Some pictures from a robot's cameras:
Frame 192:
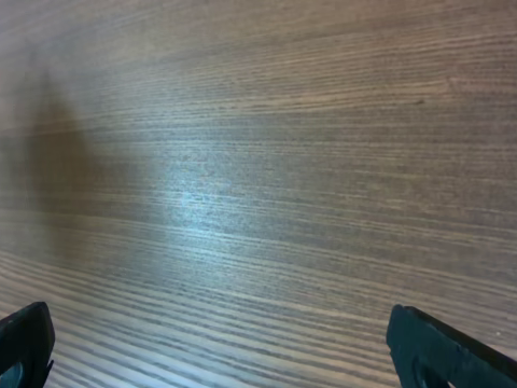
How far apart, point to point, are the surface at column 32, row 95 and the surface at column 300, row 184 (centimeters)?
31.7cm

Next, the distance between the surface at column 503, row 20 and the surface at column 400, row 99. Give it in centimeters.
6.2cm

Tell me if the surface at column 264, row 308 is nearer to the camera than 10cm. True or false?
False

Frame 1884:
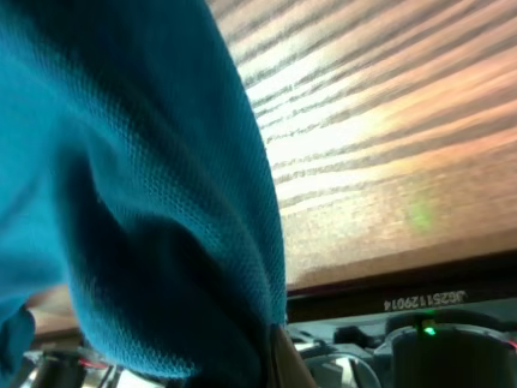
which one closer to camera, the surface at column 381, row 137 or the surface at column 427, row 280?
The surface at column 381, row 137

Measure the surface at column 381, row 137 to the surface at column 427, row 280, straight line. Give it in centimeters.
11.6cm

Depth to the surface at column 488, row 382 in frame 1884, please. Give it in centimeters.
18.8cm

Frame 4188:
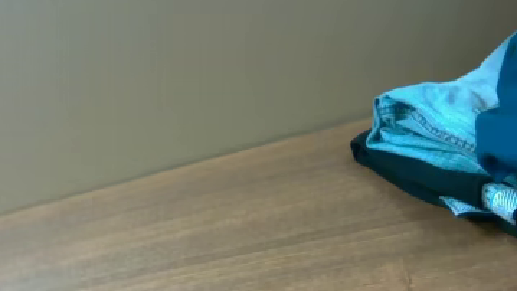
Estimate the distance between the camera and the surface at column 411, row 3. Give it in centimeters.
54.5cm

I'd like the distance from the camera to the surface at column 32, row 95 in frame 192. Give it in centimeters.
35.4cm

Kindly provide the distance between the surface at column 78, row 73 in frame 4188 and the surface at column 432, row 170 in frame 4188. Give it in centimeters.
43.7cm

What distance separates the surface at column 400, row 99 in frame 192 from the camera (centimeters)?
20.4cm

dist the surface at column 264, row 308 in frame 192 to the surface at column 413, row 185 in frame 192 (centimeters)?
10.9cm

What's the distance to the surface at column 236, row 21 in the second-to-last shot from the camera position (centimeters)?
12.7cm

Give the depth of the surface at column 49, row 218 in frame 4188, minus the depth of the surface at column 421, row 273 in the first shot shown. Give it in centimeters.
44.5cm

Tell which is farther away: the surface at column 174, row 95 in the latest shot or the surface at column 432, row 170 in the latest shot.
The surface at column 174, row 95 in the latest shot

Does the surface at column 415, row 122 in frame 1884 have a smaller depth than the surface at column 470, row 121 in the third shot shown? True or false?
True

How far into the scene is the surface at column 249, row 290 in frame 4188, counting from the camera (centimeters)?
37.4cm

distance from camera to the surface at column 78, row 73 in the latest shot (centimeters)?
59.2cm

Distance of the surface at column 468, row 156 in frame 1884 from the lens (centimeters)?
15.6cm

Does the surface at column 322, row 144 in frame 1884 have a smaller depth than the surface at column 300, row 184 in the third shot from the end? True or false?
True

